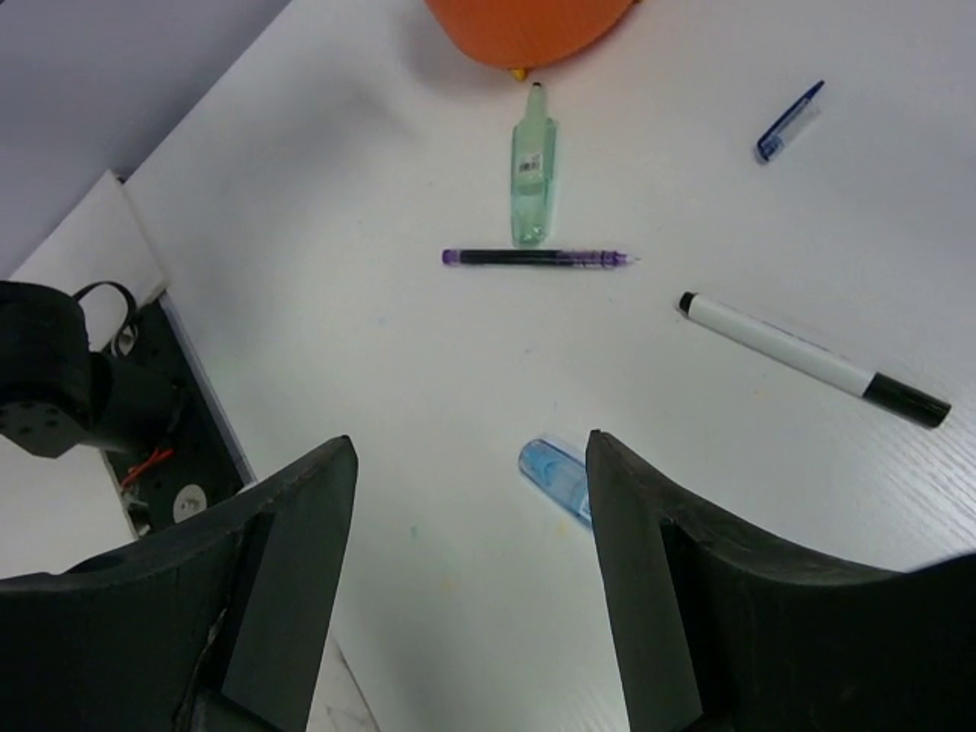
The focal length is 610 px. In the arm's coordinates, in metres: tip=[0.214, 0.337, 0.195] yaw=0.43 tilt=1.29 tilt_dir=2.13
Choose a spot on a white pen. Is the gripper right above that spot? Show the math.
White pen: pixel (743, 328)
Going straight down, the gripper lands at: (623, 530)
Error right in the picture ≈ 0.068 m
Error up in the picture ≈ 0.090 m
Picture right, in the arm's axes = (cos(yaw), sin(yaw)) = (cos(0.43), sin(0.43)) = (0.909, 0.417)
Picture up, in the arm's axes = (-sin(yaw), cos(yaw)) = (-0.417, 0.909)
Move = error right * picture right + error up * picture up = 0.068 * (0.909, 0.417) + 0.090 * (-0.417, 0.909) = (0.024, 0.110) m
New position = tip + move = (0.214, 0.337) + (0.024, 0.110) = (0.238, 0.447) m
Length of the move = sqrt(0.024^2 + 0.110^2) = 0.113 m
Lined up (within 0.02 m)? 0.113 >= 0.02, so no
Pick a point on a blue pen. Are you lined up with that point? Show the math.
Blue pen: pixel (784, 130)
Going straight down, the gripper lands at: (623, 530)
Error right in the picture ≈ 0.106 m
Error up in the picture ≈ 0.196 m
Picture right, in the arm's axes = (cos(yaw), sin(yaw)) = (cos(0.43), sin(0.43)) = (0.909, 0.417)
Picture up, in the arm's axes = (-sin(yaw), cos(yaw)) = (-0.417, 0.909)
Move = error right * picture right + error up * picture up = 0.106 * (0.909, 0.417) + 0.196 * (-0.417, 0.909) = (0.015, 0.222) m
New position = tip + move = (0.214, 0.337) + (0.015, 0.222) = (0.229, 0.559) m
Length of the move = sqrt(0.015^2 + 0.222^2) = 0.223 m
Lined up (within 0.02 m)? 0.223 >= 0.02, so no
